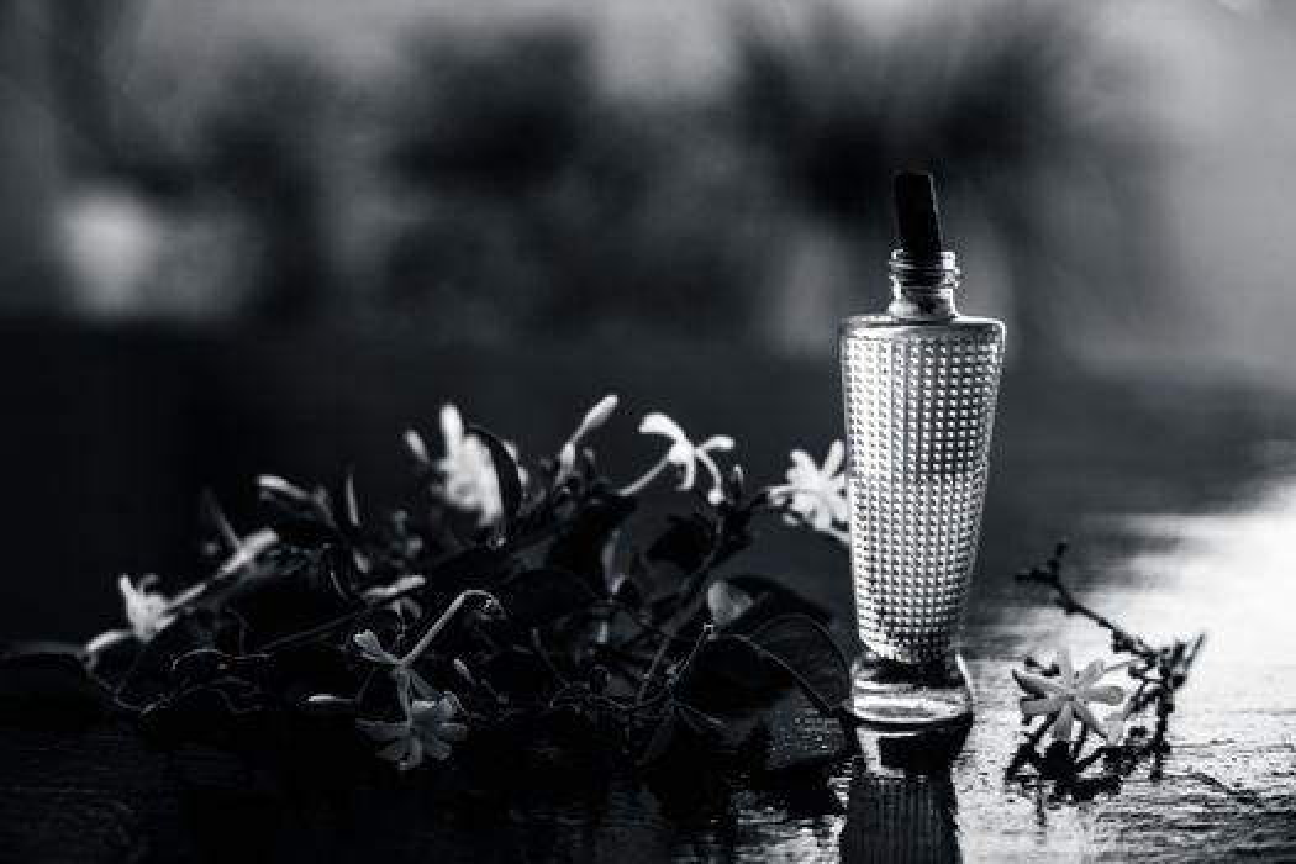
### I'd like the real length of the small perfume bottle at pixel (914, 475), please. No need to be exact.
roughly 11 centimeters

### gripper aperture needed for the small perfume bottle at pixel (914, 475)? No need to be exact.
roughly 3 centimeters

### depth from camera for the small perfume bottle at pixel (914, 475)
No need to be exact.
roughly 50 centimeters

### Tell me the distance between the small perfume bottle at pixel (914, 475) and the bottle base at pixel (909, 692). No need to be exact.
roughly 4 centimeters

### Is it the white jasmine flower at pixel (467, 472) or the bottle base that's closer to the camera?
the bottle base

